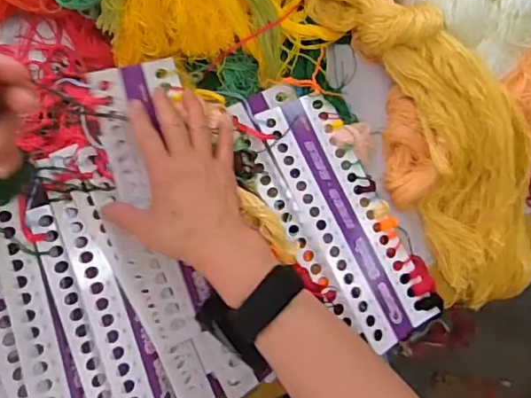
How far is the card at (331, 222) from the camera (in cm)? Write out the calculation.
Endpoints: (263, 93), (404, 341)
Real size ≈ 27.3 cm
Size in the image = sqrt((404 - 263)^2 + (341 - 93)^2) = 285 px
Focal length ≈ 510 px
Distance from the camera = focal length * real size / size in the image = 510 * 27.3 / 285 = 48.9 cm
